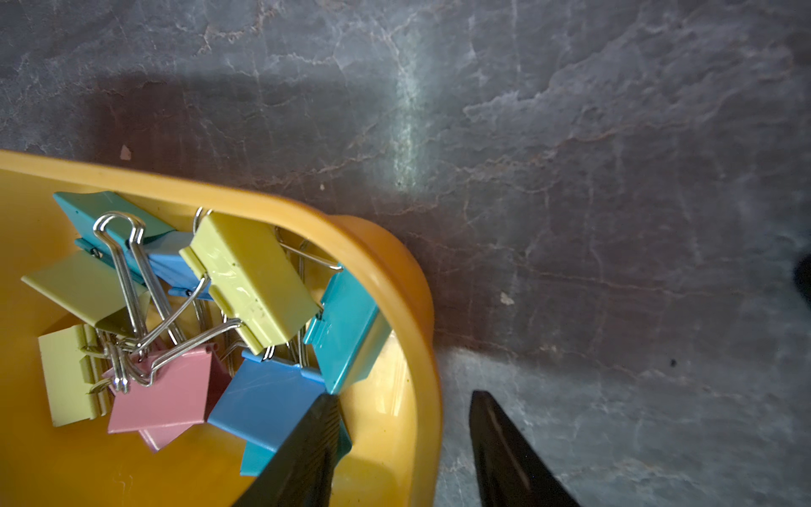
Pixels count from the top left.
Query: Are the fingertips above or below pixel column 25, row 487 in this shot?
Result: above
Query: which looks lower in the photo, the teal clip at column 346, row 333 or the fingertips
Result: the fingertips
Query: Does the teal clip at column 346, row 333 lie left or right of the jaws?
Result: left
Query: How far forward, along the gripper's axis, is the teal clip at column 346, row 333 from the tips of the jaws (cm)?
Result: 2.6
